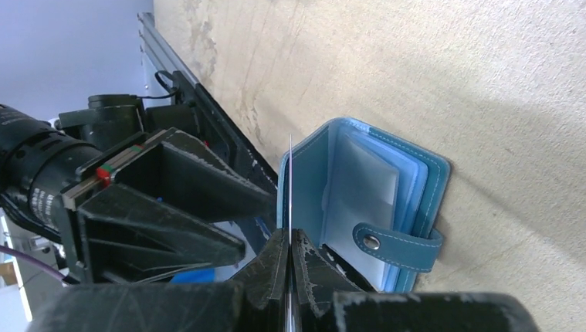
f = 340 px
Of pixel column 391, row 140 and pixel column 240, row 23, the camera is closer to pixel column 391, row 140.
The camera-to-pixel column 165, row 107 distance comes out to 42.1 cm.
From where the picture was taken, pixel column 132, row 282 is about 18.8 cm away.
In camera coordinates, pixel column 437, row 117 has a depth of 17.1 cm.
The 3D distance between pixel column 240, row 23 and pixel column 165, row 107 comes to 16.0 cm.
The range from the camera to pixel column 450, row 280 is 18.3 cm.
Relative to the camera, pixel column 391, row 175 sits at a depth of 18.4 cm.
